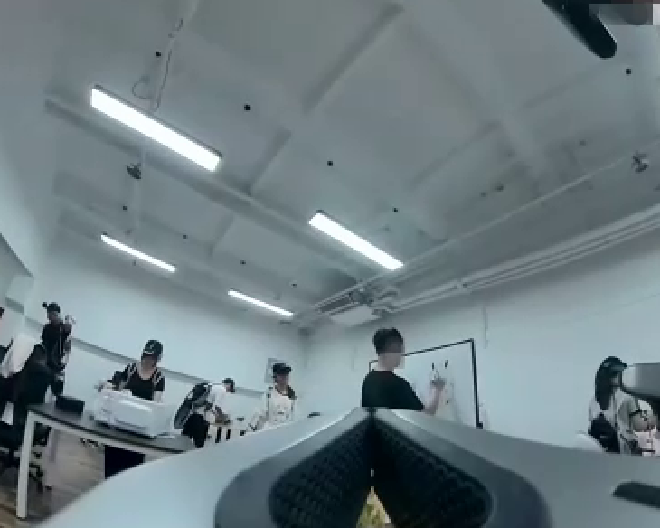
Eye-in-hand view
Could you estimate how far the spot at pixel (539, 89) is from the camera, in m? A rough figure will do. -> 2.0 m.
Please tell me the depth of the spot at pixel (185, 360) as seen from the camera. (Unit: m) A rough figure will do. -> 5.2 m.
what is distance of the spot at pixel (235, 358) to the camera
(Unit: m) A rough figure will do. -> 5.8 m.
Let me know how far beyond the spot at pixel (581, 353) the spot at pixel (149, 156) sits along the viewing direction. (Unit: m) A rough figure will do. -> 1.0 m.
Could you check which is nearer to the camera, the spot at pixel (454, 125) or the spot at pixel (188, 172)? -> The spot at pixel (454, 125).
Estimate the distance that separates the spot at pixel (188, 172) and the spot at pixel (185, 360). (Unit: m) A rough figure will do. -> 3.8 m.
